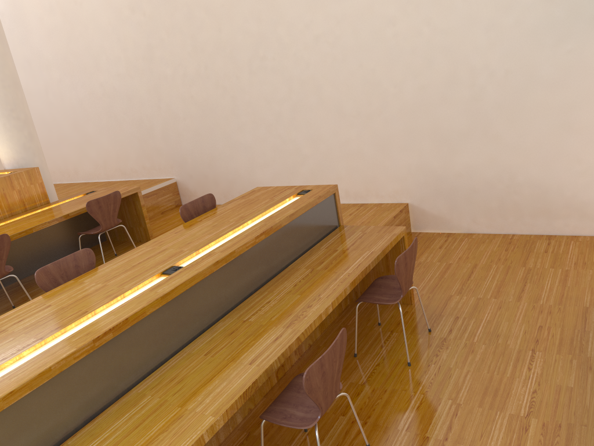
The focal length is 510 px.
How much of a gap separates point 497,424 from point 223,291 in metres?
1.55

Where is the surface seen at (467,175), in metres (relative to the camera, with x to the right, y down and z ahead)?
(1.59, -0.45, 4.80)

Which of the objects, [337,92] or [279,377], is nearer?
[279,377]

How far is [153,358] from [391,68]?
11.6 ft

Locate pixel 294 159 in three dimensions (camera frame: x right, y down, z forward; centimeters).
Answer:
(-3, -70, 573)

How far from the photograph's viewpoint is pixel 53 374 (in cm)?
197

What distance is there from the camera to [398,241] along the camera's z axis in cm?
356

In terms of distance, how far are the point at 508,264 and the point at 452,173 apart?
1083 millimetres

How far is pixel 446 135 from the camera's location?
4.78 metres

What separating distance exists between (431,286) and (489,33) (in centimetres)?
217

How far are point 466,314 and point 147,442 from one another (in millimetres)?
2393

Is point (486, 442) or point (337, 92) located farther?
point (337, 92)

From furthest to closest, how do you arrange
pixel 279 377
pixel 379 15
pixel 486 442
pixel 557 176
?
pixel 379 15
pixel 557 176
pixel 279 377
pixel 486 442

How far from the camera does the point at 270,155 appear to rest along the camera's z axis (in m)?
5.88

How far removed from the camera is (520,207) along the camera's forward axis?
466cm

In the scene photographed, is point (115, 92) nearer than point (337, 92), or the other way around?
point (337, 92)

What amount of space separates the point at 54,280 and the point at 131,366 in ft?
3.11

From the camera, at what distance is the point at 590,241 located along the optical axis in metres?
4.33

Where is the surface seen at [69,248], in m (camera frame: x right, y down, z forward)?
(-2.41, 0.27, 5.45)

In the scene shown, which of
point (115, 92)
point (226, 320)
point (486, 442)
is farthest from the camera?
point (115, 92)

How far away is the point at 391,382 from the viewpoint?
2987 mm

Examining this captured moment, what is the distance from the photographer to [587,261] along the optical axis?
13.1 ft

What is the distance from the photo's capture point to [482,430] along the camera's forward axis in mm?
2505
